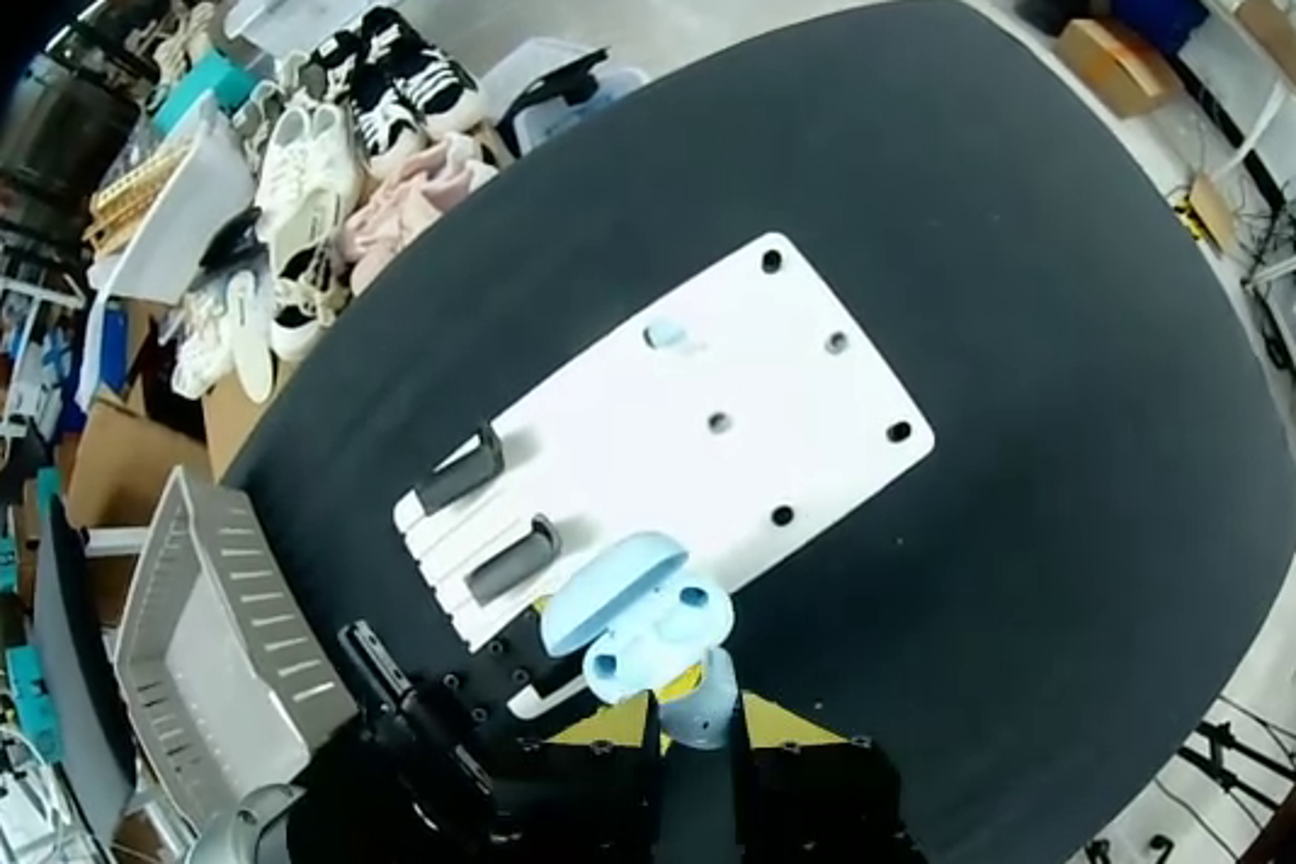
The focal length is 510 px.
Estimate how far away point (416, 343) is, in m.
0.30
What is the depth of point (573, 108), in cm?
84.8
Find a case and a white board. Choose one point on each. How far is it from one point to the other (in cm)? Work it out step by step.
Case: at (634, 612), depth ≈ 14.4 cm
White board: at (760, 413), depth ≈ 27.4 cm
Difference across the image ≈ 9.5 cm
Depth difference = 27.4 − 14.4 = 13.0 cm
Total distance = √(difference across the image² + depth difference²) = √(9.5² + 13.0²) = 16.1 cm
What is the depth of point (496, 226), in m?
0.29
